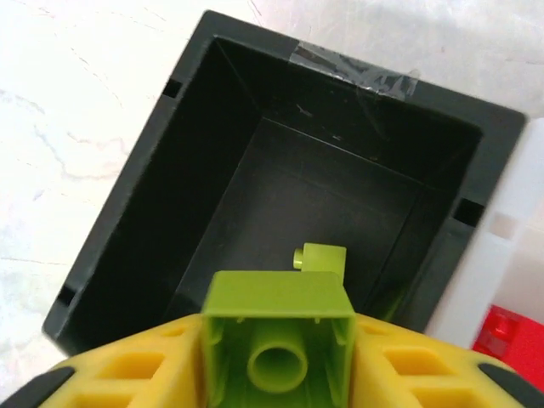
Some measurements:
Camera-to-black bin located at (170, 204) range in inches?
6.0in.
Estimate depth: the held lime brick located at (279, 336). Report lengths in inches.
3.1in.
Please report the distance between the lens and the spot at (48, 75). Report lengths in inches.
9.8in.
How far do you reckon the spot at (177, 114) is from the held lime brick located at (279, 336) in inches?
3.6in.
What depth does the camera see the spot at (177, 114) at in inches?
5.1in.
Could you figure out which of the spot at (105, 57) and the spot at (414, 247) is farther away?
The spot at (105, 57).
